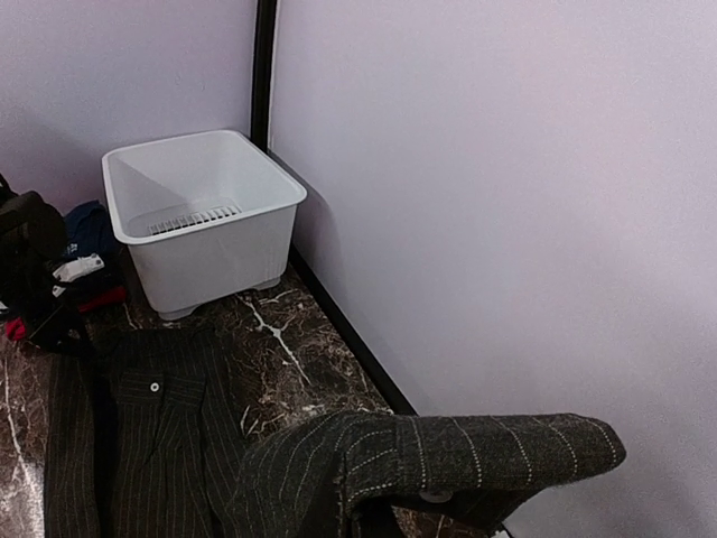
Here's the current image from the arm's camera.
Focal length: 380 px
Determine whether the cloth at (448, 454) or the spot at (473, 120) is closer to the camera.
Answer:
the cloth at (448, 454)
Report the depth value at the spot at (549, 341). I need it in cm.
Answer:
29.1 centimetres
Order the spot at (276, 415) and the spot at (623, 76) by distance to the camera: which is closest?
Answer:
the spot at (623, 76)
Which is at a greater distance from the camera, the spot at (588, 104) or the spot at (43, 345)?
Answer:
the spot at (43, 345)
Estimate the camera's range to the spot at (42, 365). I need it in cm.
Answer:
42.5 centimetres
